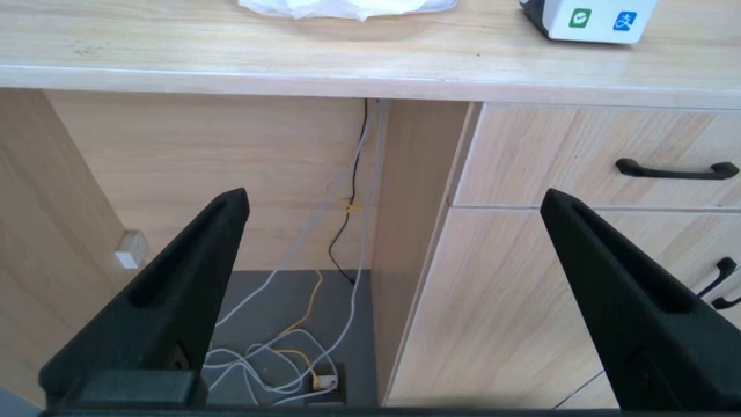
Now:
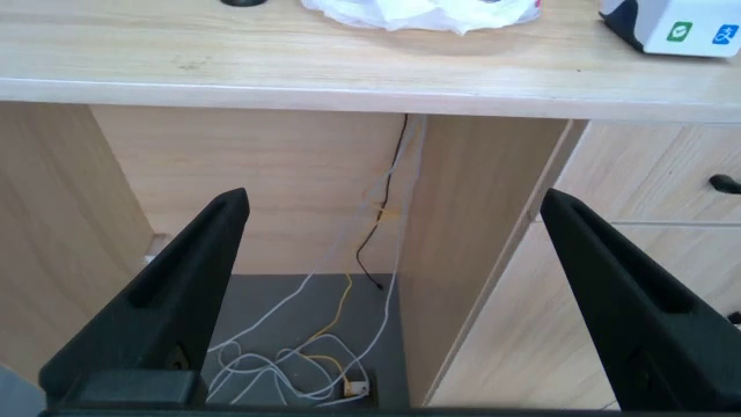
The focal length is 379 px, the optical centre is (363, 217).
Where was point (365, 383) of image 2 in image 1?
[334, 377]
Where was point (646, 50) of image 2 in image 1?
[551, 36]
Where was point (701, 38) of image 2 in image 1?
[601, 25]
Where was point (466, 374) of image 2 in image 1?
[418, 365]
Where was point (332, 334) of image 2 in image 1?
[303, 328]
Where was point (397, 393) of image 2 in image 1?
[365, 387]
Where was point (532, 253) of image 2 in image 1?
[456, 239]
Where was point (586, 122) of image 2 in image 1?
[481, 104]
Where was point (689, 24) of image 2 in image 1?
[588, 11]
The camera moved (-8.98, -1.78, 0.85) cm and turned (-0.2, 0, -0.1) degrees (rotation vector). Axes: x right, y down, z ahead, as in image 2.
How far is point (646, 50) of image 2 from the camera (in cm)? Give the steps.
Same point in image 1: (551, 36)
Lens distortion: too large to triangulate
Estimated depth ≈ 35.9 cm
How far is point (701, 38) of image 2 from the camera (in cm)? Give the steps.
Same point in image 1: (601, 25)
Lens distortion: too large to triangulate
Estimated depth ≈ 35.7 cm
